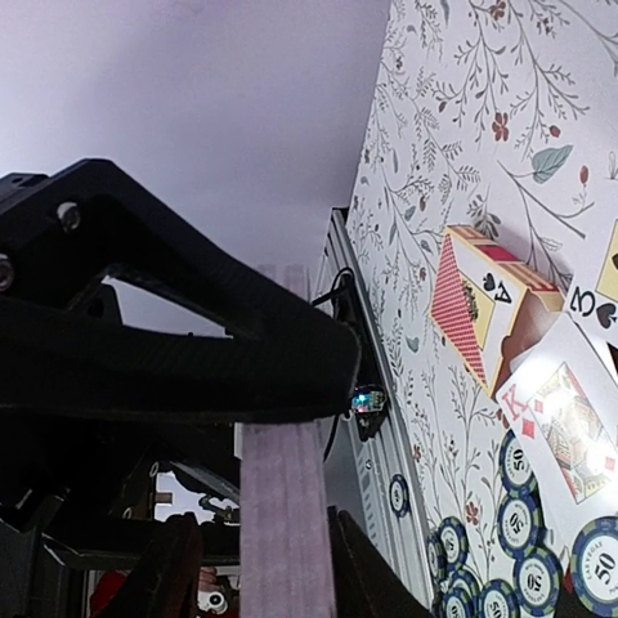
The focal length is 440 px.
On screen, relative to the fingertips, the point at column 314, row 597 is lower.
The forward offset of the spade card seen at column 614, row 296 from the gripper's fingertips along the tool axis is 57 millimetres.
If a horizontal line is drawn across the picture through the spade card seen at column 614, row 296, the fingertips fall below it.
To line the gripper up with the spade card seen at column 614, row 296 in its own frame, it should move 140 millimetres right and 35 millimetres up.
